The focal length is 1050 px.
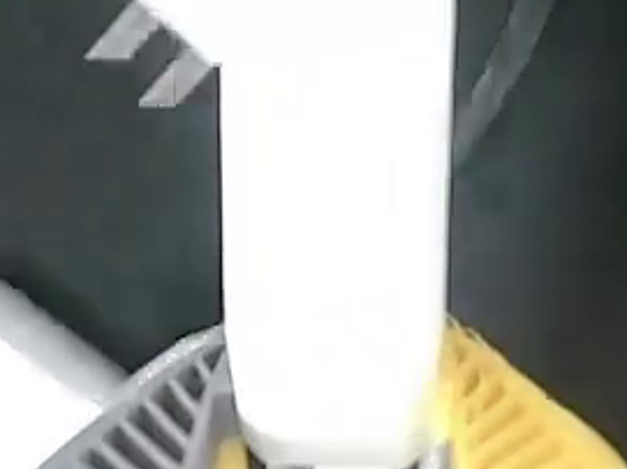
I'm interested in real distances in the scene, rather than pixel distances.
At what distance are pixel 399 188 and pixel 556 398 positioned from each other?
10.9 cm

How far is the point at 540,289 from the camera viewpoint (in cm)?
20.3

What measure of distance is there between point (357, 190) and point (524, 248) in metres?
0.095

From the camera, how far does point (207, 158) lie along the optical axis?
20.5cm

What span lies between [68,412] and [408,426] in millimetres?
105

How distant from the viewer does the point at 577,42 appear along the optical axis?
0.619ft

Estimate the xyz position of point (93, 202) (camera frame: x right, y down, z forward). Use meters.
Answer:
(-0.044, -0.007, 0.211)

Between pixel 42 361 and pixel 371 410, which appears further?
pixel 42 361

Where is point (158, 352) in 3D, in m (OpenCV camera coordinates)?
(-0.032, 0.024, 0.219)

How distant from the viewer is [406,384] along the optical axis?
11.8 centimetres

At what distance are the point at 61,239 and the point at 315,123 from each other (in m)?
0.114

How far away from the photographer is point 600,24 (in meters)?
0.187

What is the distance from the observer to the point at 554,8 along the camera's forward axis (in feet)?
0.615

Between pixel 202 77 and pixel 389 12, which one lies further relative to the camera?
pixel 202 77

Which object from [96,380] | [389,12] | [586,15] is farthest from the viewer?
[96,380]

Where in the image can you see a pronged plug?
[211,8]

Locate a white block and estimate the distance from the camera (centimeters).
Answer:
(334, 192), 11.4 centimeters

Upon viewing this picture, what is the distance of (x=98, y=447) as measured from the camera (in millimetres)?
105

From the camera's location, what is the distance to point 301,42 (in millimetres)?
112
